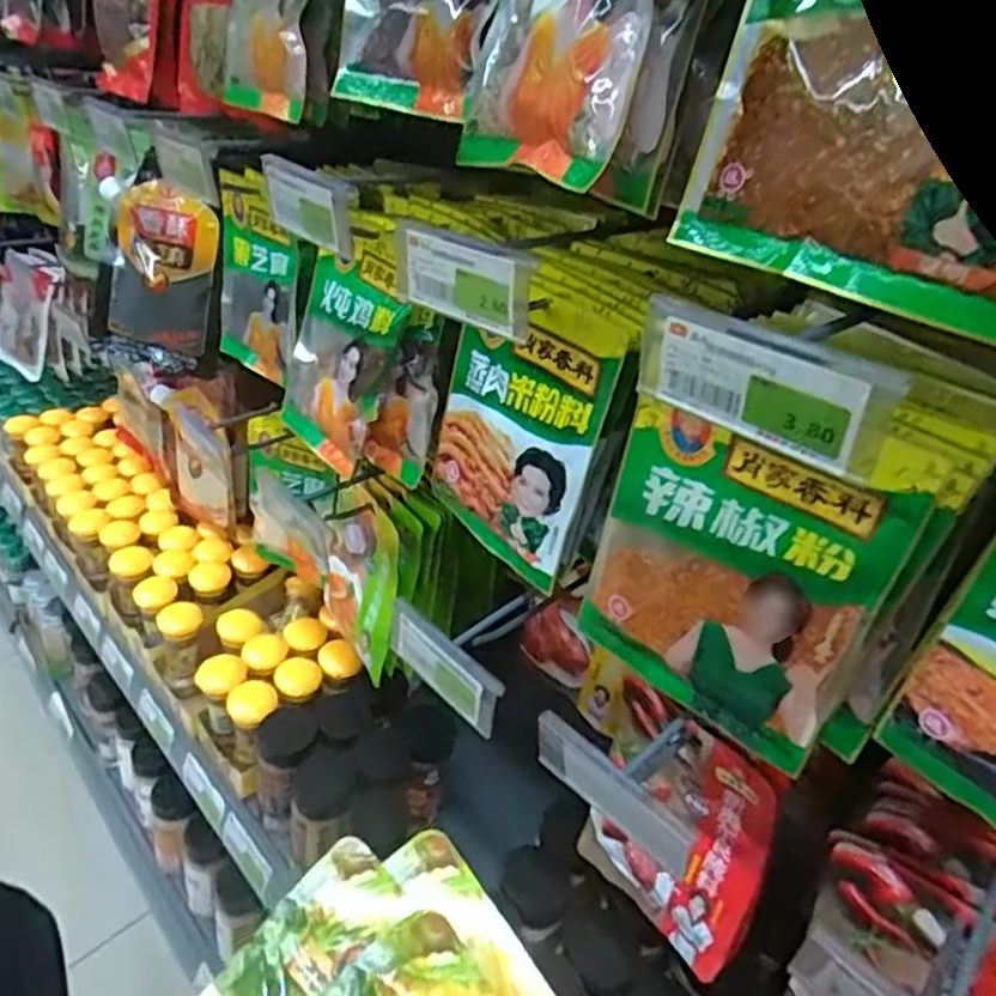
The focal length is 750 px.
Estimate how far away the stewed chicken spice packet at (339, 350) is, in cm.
56.5
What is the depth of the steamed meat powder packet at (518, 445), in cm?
49.2
